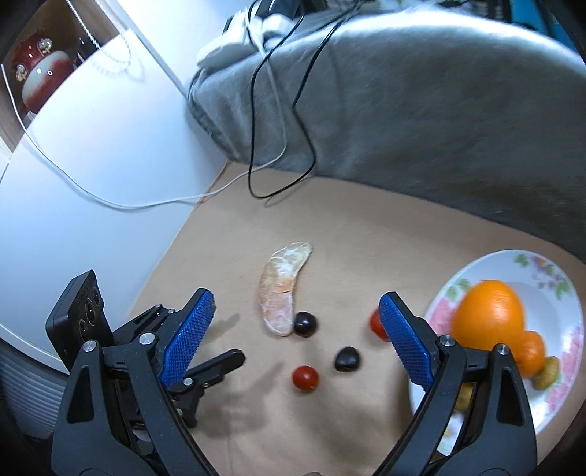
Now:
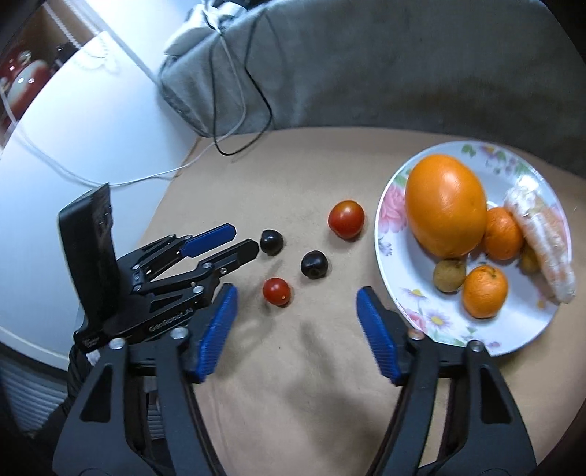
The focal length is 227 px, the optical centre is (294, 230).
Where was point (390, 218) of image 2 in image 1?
hidden
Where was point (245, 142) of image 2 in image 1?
[282, 185]
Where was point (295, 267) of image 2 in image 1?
[327, 357]
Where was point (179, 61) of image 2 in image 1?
[213, 78]
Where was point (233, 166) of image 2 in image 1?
[265, 212]
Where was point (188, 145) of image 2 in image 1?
[216, 168]
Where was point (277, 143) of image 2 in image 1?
[318, 195]
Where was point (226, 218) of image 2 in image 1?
[254, 277]
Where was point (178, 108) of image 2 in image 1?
[209, 128]
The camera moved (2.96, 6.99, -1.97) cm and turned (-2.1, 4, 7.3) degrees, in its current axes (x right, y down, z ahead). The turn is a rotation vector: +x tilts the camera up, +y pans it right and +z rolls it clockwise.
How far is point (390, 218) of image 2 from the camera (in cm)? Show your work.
In image 1: hidden, so can't triangulate
Depth by eye ≈ 16.4 cm
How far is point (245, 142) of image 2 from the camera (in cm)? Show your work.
In image 1: (282, 185)
Lens distortion: too large to triangulate
Depth by eye ≈ 36.5 cm
